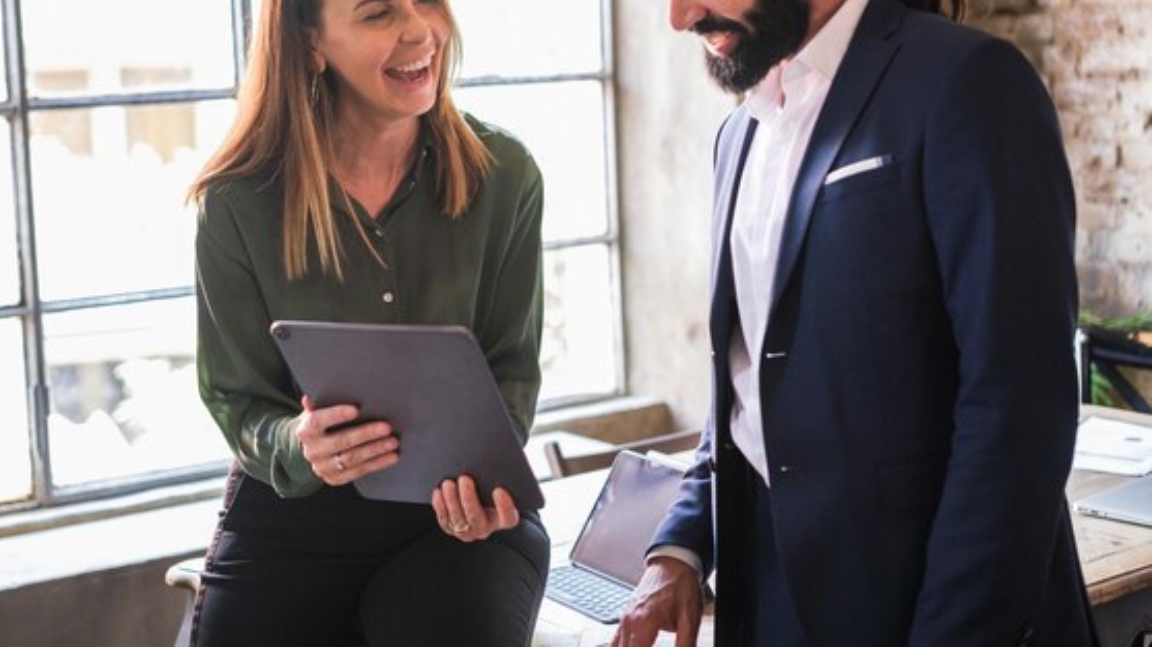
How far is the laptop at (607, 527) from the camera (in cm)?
276.4
